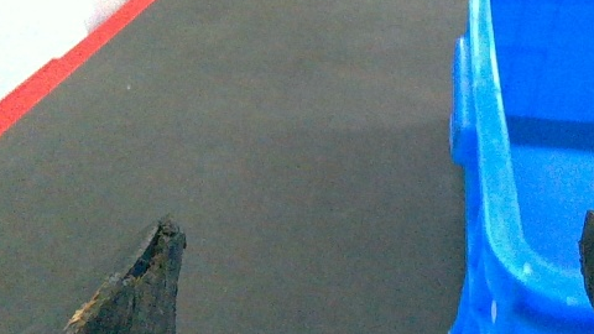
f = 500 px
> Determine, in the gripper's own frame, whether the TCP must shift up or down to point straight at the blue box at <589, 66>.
down
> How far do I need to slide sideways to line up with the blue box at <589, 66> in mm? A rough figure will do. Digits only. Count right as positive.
222
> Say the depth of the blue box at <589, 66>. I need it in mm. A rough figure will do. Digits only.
454
